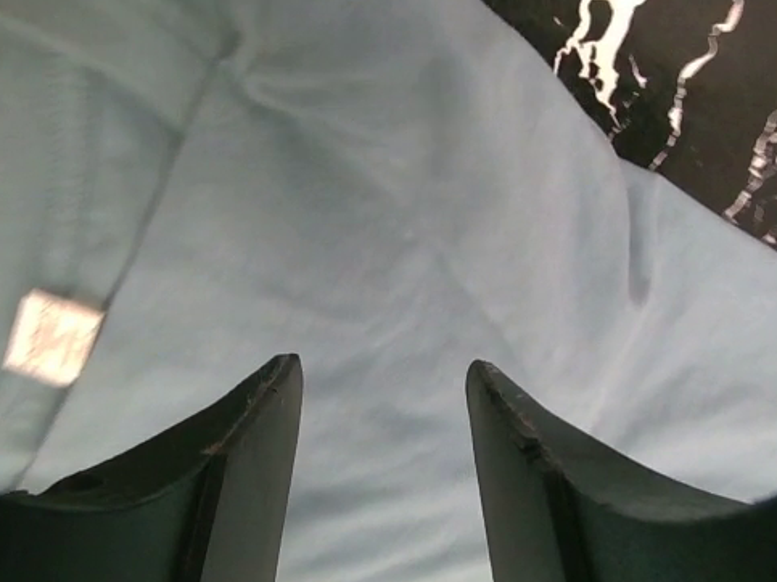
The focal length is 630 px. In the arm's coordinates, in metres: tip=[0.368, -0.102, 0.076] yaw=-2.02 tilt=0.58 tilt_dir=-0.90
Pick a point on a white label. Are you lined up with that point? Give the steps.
White label: pixel (55, 331)
Going straight down, the gripper lands at: (333, 289)
Error right in the image ≈ -0.086 m
Error up in the image ≈ -0.008 m
Image right, in the arm's axes = (cos(yaw), sin(yaw)) = (cos(-2.02), sin(-2.02)) = (-0.434, -0.901)
Image up, in the arm's axes = (-sin(yaw), cos(yaw)) = (0.901, -0.434)
Move = error right × image right + error up × image up = -0.086 × (-0.434, -0.901) + (-0.008) × (0.901, -0.434) = (0.030, 0.081) m
New position = tip + move = (0.368, -0.102) + (0.030, 0.081) = (0.398, -0.021) m
Distance to move = √(0.030² + 0.081²) = 0.086 m
Lined up (within 0.02 m)? 0.086 ≥ 0.02, so no
